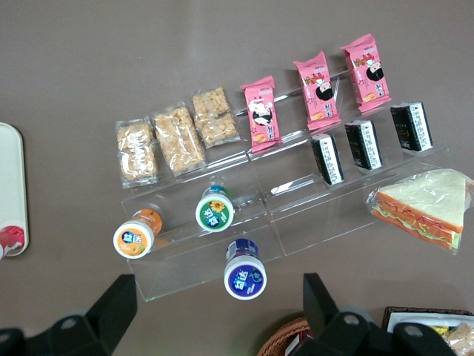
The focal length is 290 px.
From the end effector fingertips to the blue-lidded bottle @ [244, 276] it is 22.1 cm.
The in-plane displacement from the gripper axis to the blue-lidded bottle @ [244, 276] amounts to 1.4 cm right and 9.7 cm down.
